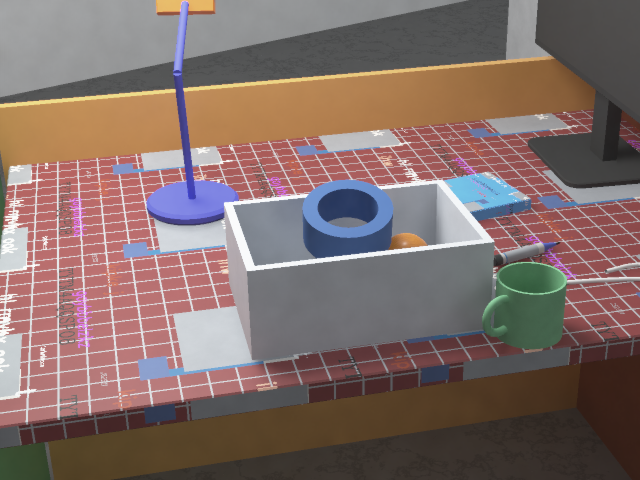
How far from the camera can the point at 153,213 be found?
1.625 meters

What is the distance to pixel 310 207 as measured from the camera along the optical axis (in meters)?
1.317

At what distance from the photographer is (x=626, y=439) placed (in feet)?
7.024

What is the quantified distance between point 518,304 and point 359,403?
1024 millimetres

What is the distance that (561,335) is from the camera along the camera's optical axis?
1.293 m

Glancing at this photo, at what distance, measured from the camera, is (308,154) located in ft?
6.129

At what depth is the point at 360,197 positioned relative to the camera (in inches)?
53.12

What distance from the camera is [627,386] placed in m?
2.110

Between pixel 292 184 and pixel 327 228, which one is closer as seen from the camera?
pixel 327 228

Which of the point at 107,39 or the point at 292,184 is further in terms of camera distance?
the point at 107,39

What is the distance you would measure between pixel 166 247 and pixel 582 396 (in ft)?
3.833

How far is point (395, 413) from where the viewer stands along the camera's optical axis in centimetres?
226.2

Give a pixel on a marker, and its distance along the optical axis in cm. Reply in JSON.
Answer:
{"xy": [522, 253], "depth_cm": 147.8}

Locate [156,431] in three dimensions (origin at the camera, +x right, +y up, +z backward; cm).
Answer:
(-33.2, -38.9, -214.8)

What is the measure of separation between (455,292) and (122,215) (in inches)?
23.83

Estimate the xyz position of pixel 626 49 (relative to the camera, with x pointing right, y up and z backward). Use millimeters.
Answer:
(472, 294, -1631)

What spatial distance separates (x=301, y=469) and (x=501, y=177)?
79.9 cm

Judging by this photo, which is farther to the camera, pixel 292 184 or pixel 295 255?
pixel 292 184
